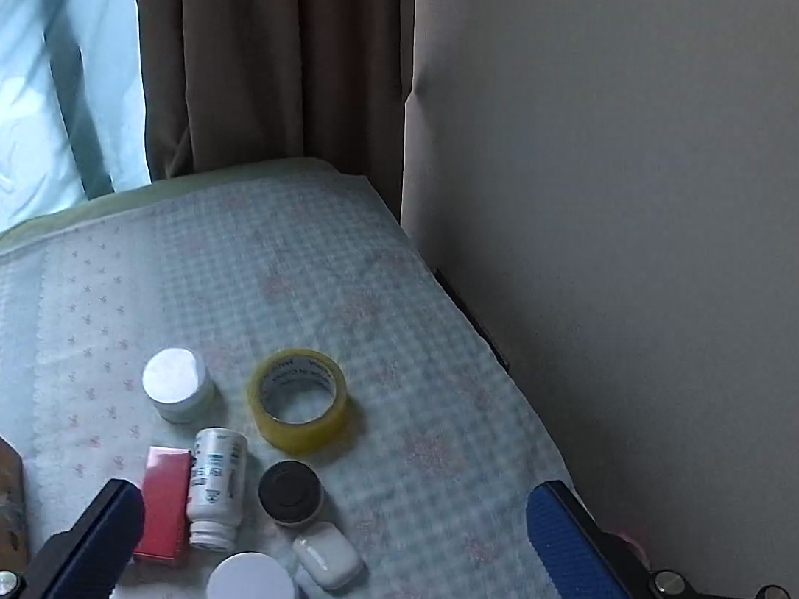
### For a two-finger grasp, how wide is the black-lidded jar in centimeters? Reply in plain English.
Around 5.9 centimetres, I'd say.

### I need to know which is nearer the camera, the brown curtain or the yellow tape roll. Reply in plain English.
The yellow tape roll, I think.

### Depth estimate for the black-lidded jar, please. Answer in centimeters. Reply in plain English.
Around 37.2 centimetres.

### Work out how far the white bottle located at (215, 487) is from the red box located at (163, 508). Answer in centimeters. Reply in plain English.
It comes to 5.1 centimetres.

